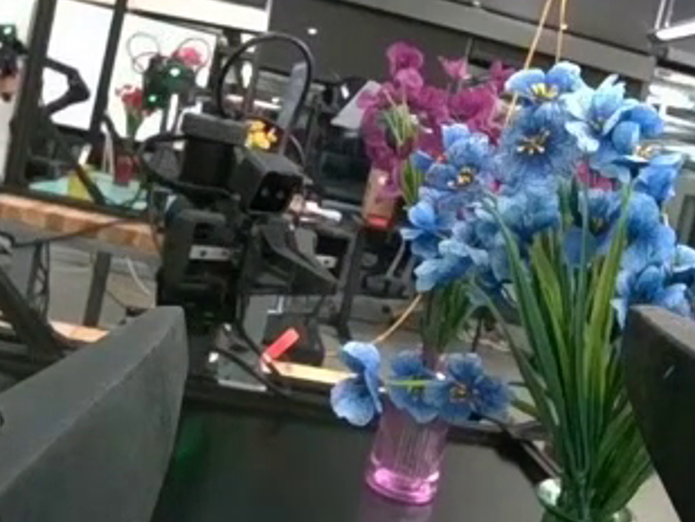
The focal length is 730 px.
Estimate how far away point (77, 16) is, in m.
3.355
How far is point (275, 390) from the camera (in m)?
0.767
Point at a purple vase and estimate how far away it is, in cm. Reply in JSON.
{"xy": [405, 460], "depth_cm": 62.4}
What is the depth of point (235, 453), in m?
0.639
